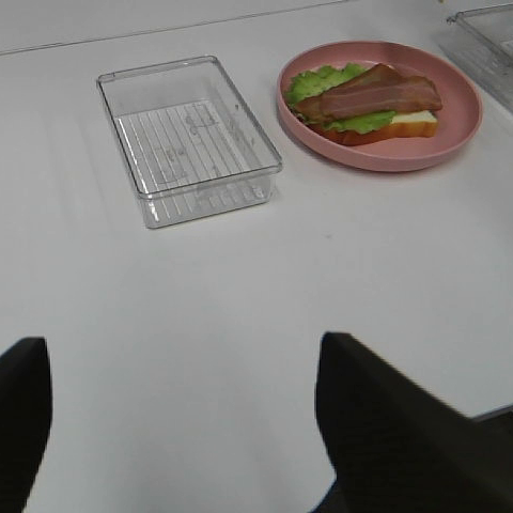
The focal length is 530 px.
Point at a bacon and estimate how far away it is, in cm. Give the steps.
Pixel: (379, 90)
Edges: (310, 97), (433, 84)
Size in pixels = sqrt((433 - 310)^2 + (97 - 84)^2) = 124 px
Actual size: about 13.3 cm
Depth = focal length * actual size / size in pixels = 530 * 13.3 / 124 = 56.8 cm
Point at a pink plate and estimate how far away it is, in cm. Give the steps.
Pixel: (410, 154)
Edges: (277, 100), (481, 112)
Size in pixels = sqrt((481 - 277)^2 + (112 - 100)^2) = 204 px
Actual size: about 20.4 cm
Depth = focal length * actual size / size in pixels = 530 * 20.4 / 204 = 53.0 cm
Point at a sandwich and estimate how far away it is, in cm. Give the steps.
Pixel: (353, 106)
Edges: (286, 104), (441, 104)
Size in pixels = 441 - 286 = 155 px
Actual size: about 15.9 cm
Depth = focal length * actual size / size in pixels = 530 * 15.9 / 155 = 54.4 cm
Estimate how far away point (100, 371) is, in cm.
38.7
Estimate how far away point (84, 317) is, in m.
0.418
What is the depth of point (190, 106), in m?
0.599
